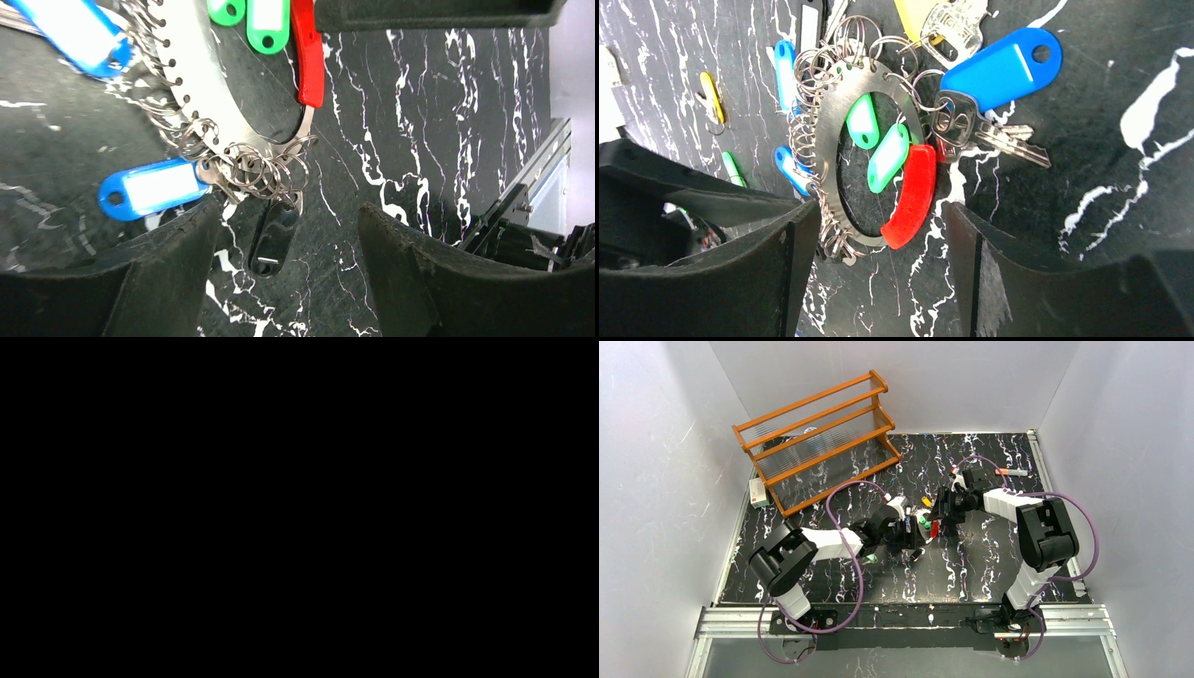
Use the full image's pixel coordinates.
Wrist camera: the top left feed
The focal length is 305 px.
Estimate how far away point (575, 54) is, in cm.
44.4
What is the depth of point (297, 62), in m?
0.179
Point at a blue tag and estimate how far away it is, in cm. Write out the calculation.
Pixel: (143, 195)
Opposite edges: (144, 165), (159, 211)
Span in the image = √((159 − 144)² + (211 − 165)²) = 48 px
True span ≈ 2.2 cm
Distance = focal length × true span / span in the image = 305 × 2.2 / 48 = 14.0 cm
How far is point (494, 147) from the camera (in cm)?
35.3
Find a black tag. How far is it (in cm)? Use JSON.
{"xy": [273, 236], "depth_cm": 17.9}
